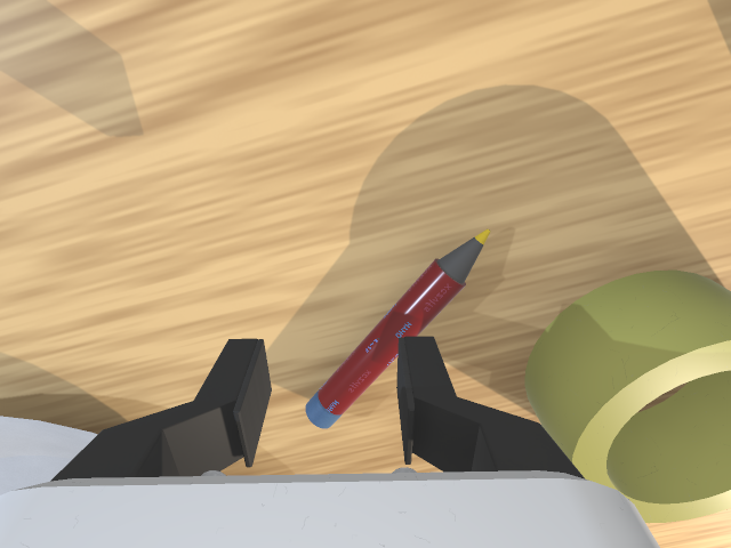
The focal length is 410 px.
Prompt: is the camera less than 3.6 inches away from the marker at (392, 327)
True or false?
Response: false

Prompt: The marker at (392, 327) to point (513, 330), how far? Tell me briefly.
Response: 2.4 inches

Prompt: Which sits further from the lens, point (645, 64) or point (565, 352)? Answer in a sentence.
Response: The more distant is point (565, 352).

